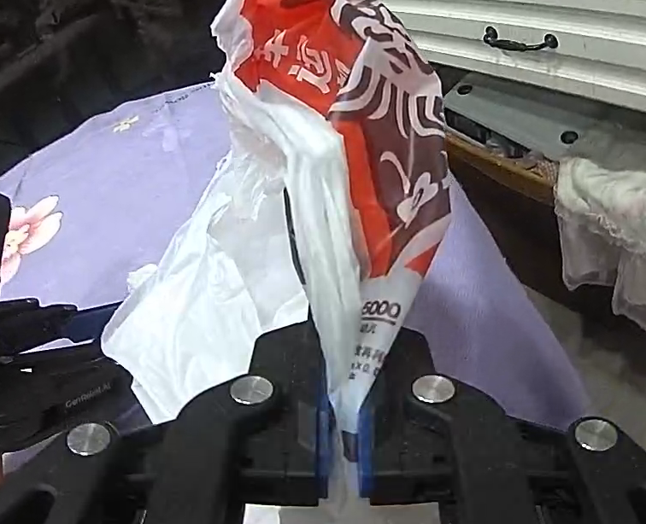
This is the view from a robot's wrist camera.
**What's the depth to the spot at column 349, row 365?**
Its depth is about 0.087 m.

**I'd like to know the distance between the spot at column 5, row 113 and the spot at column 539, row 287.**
Looks like 1.629 m.

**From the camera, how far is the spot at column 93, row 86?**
About 1.603 m from the camera.

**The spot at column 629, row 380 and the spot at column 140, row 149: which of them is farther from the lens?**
The spot at column 629, row 380.

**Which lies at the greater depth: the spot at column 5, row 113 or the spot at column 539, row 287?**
I'd go with the spot at column 5, row 113.

